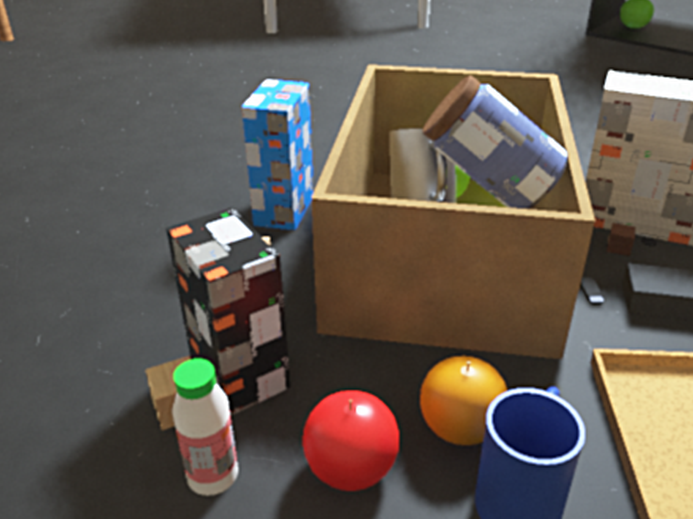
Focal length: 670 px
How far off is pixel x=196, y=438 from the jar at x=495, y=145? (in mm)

384 mm

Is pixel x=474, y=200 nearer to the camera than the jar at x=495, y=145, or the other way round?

The jar at x=495, y=145 sits closer.

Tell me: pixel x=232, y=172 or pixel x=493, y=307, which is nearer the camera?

Pixel x=493, y=307 is closest.

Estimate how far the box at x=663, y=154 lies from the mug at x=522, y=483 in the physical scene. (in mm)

I'd say 509 mm.

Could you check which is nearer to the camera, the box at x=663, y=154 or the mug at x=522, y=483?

Looks like the mug.

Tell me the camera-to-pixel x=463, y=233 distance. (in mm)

Depth: 627 mm.

